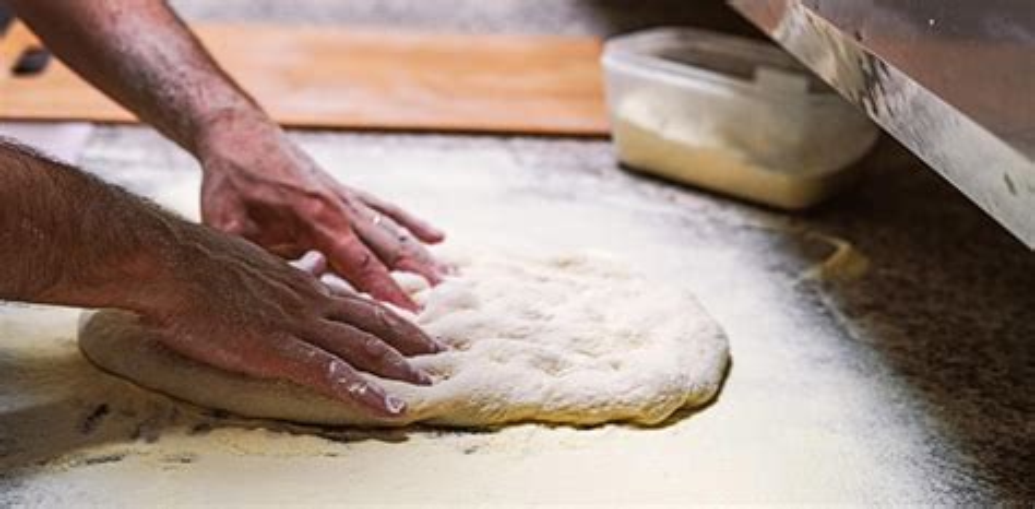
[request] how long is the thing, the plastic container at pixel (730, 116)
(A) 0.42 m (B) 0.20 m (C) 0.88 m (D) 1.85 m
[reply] (B) 0.20 m
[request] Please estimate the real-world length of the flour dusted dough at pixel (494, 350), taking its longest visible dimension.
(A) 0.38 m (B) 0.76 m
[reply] (A) 0.38 m
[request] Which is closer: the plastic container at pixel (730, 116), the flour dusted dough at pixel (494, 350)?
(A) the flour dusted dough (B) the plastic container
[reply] (A) the flour dusted dough
